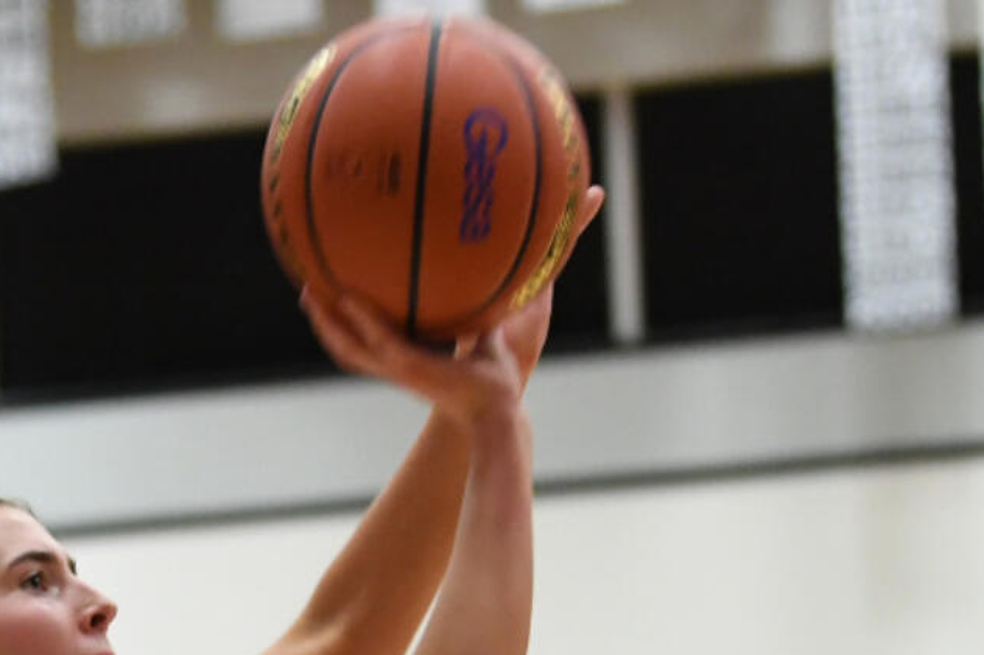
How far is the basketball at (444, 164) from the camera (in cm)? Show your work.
Edges: (432, 16), (432, 348)
Real size ≈ 29.4 cm
Size in pixels = 348 - 16 = 332 px
Focal length ≈ 5070 px
Distance = focal length * real size / size in pixels = 5070 * 29.4 / 332 = 449.0 cm
